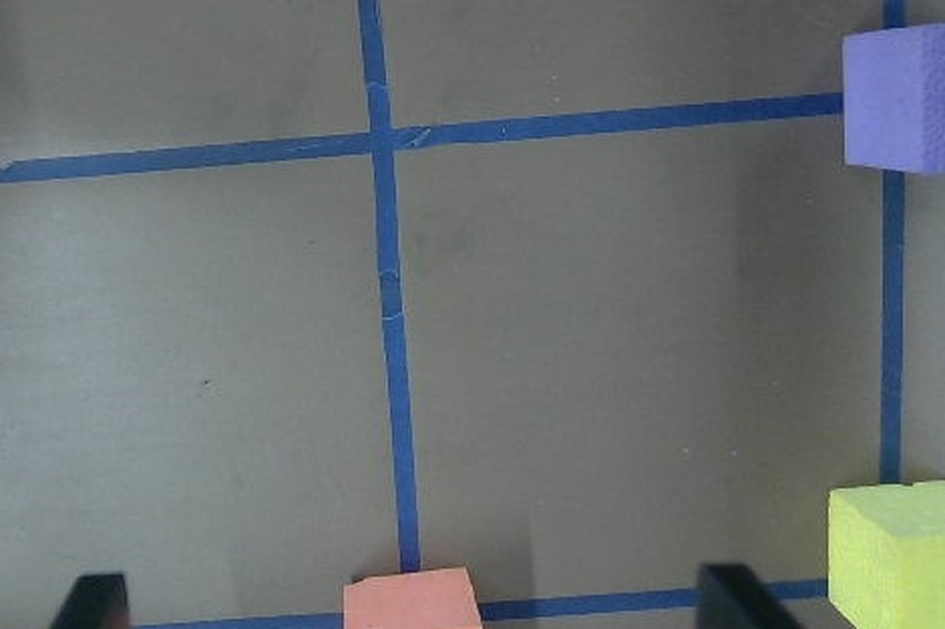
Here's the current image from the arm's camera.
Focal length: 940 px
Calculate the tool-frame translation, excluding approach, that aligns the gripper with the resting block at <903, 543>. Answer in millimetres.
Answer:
Right 232 millimetres, down 94 millimetres.
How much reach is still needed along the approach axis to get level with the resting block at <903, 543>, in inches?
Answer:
9.2 inches.
